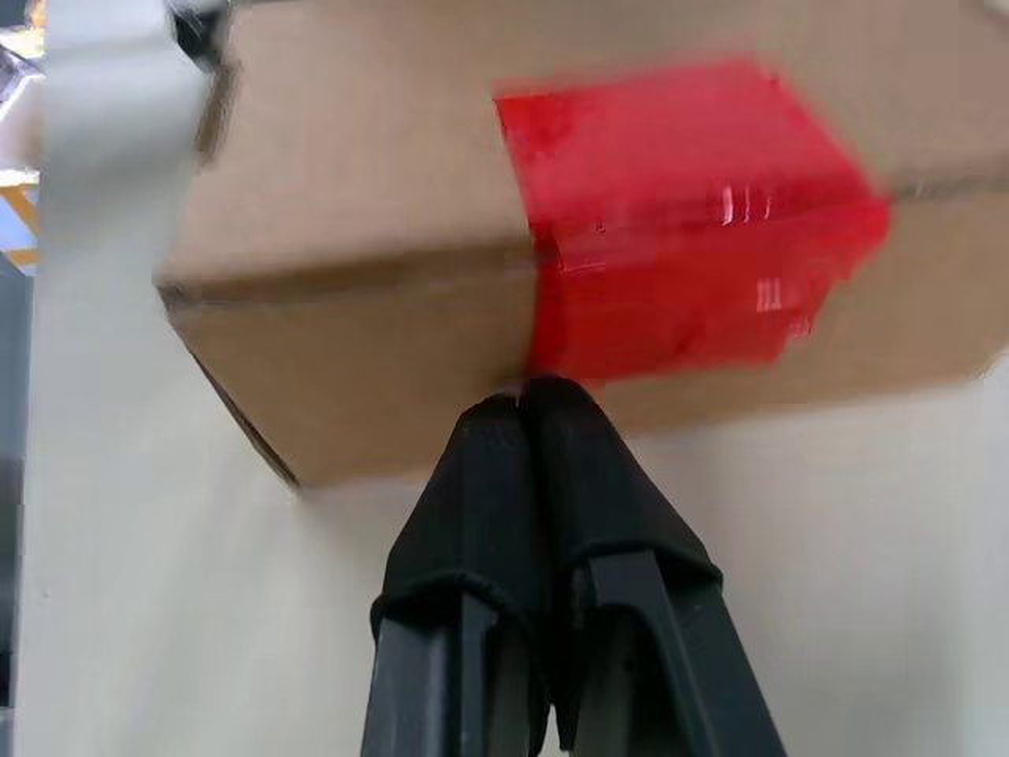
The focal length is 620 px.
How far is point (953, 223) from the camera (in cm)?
7.9
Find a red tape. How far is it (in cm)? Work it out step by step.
Location: (699, 213)
Edge pixels: (533, 239), (876, 196)
Span in pixels = √((876 − 533)² + (239 − 196)²) = 346 px
Physical span ≈ 4.2 cm
Depth = focal length × physical span / span in pixels = 620 × 4.2 / 346 = 7.5 cm
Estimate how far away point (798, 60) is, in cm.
9.2
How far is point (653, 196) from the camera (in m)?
0.075
